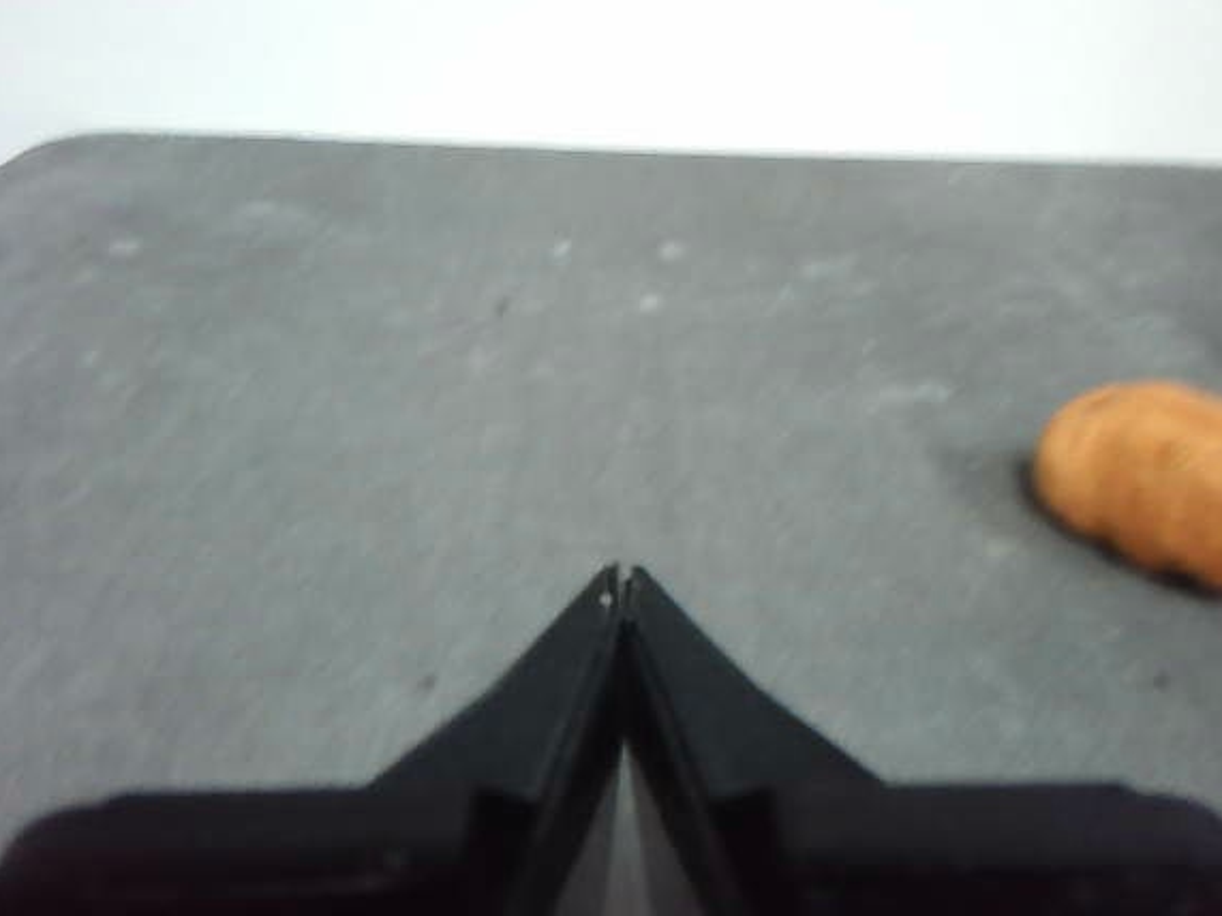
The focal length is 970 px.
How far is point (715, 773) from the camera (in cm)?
8.0
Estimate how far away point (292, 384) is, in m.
0.417
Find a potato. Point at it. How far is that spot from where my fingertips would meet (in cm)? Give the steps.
Where the fingertips would meet: at (621, 599), depth ~ 13.3 cm
Potato: at (1165, 471), depth ~ 31.3 cm
Forward = object depth - fingertip depth = 31.3 - 13.3 = 18.0 cm
Right of the fingertips ~ 17.4 cm
Down from the fingertips ~ -0.5 cm
Total distance = sqrt(forward**2 + right**2 + down**2) = sqrt(18.0**2 + 17.4**2 + (-0.5)**2) = 25.0 cm
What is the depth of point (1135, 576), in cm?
33.0
